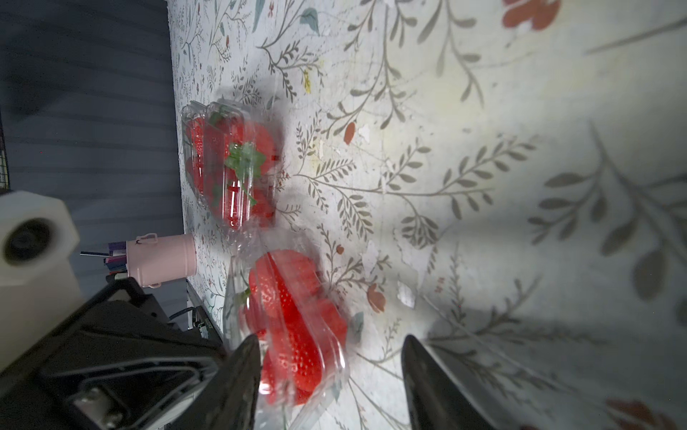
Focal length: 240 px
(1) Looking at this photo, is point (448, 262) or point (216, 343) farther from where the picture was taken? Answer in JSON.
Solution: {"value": "point (216, 343)"}
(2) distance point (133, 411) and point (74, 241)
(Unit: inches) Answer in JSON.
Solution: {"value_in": 3.7}
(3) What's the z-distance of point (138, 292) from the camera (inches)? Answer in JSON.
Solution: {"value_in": 7.1}
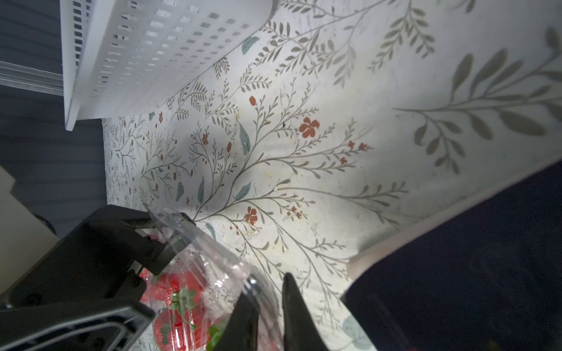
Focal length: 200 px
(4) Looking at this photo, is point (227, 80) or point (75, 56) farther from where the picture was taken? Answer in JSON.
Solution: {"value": "point (75, 56)"}
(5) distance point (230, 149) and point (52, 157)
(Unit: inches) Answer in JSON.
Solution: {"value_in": 28.5}
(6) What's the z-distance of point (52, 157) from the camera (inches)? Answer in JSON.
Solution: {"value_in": 23.0}
